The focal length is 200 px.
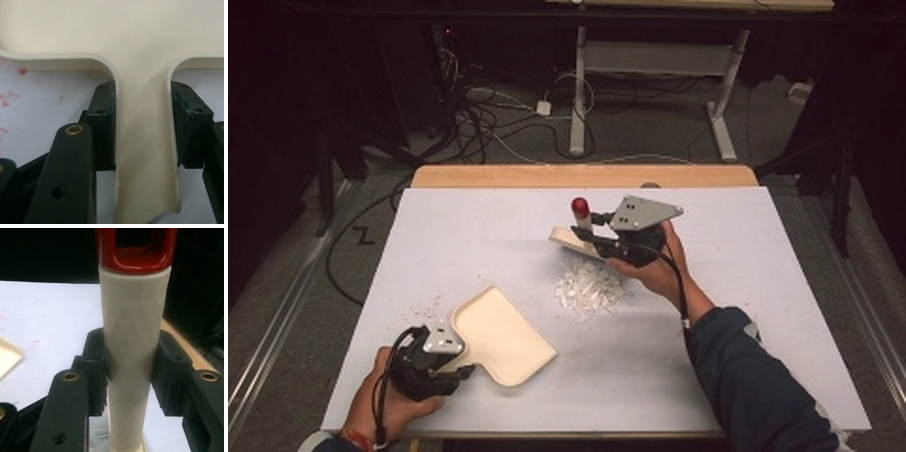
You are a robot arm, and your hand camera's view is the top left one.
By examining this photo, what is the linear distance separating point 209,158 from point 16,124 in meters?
0.101

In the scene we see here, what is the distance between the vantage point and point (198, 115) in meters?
0.067

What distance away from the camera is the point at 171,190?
88mm

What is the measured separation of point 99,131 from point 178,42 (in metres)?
0.070

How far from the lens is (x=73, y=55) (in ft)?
0.297

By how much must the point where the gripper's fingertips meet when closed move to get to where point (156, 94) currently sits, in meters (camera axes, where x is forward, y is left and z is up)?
(-0.005, -0.008, 0.004)

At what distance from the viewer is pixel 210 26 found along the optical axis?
0.352 ft

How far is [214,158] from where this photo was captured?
65 millimetres

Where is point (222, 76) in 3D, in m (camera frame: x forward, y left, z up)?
(0.110, -0.063, 0.020)

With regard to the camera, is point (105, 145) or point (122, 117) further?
point (122, 117)

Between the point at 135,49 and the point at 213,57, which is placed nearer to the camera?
the point at 213,57

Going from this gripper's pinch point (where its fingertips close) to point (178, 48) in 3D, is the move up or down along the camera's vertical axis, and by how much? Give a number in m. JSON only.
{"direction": "up", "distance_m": 0.030}

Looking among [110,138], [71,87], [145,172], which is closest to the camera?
[110,138]

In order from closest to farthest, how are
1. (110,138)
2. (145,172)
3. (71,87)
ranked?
(110,138)
(145,172)
(71,87)

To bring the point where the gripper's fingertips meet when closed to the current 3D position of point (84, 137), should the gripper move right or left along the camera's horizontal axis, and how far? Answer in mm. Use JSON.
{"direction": "left", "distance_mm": 23}

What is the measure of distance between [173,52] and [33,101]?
83mm

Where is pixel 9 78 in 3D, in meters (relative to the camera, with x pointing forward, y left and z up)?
(0.124, 0.060, 0.020)

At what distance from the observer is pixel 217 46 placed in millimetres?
106

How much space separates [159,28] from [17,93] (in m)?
0.089

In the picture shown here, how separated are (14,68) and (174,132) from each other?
9.9cm

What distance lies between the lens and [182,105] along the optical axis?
0.076 m

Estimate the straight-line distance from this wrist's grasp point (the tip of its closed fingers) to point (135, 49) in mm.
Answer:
30

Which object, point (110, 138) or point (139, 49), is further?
point (139, 49)

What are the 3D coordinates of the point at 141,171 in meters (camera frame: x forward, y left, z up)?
(0.094, -0.014, -0.028)

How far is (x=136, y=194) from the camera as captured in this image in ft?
0.302

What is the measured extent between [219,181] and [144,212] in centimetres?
4.3

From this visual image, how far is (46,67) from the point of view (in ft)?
0.353
